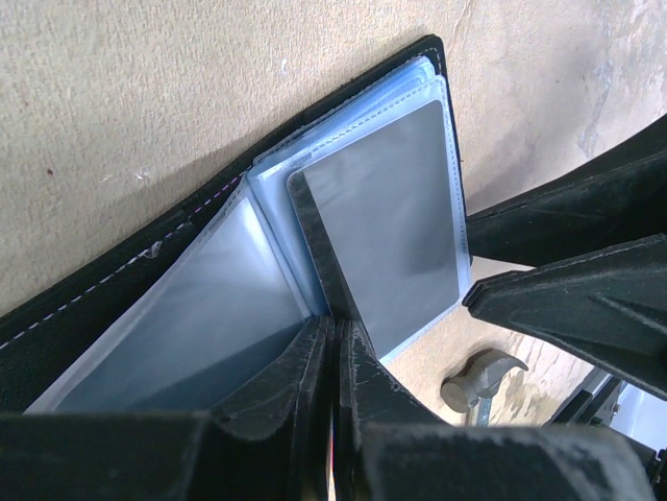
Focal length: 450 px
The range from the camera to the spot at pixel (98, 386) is 0.104 m.
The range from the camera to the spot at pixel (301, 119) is 0.125 m.
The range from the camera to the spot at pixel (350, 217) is 0.129 m.
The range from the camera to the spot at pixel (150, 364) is 0.110 m.
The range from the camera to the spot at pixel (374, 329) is 0.156 m.
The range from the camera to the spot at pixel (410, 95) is 0.128 m.
